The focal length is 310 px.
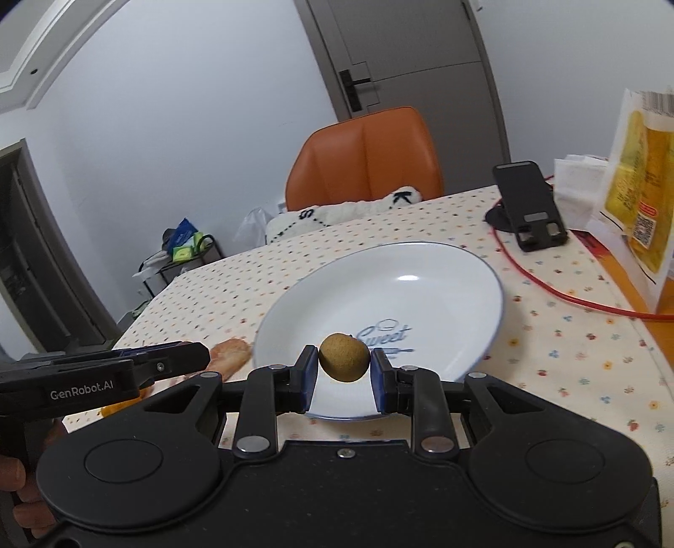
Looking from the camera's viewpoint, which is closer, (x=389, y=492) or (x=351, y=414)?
(x=389, y=492)

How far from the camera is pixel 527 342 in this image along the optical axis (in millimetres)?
208

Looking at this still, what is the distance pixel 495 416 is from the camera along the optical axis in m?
0.065

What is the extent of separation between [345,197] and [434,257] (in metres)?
0.623

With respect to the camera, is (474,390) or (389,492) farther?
(474,390)

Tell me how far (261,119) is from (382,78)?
27.28 inches

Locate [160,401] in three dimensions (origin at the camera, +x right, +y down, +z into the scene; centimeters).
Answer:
(-5.1, 3.3, 7.1)

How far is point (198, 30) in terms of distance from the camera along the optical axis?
1239 millimetres

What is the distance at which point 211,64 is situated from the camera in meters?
1.365

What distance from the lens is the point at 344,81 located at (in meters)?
1.403

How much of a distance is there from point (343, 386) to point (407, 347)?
0.059m

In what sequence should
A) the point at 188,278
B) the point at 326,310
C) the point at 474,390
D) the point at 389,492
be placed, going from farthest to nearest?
the point at 188,278
the point at 326,310
the point at 474,390
the point at 389,492

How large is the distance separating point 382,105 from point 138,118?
5.093 feet

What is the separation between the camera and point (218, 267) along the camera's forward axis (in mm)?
578

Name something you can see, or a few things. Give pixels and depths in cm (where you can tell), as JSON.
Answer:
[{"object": "small brown fruit", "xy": [344, 357], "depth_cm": 13.2}, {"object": "red cable", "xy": [560, 295]}]

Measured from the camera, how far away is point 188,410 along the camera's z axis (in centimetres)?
6.7

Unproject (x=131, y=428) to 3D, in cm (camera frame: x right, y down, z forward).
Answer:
(-4.8, 3.3, 5.2)

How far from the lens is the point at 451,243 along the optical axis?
0.368 metres
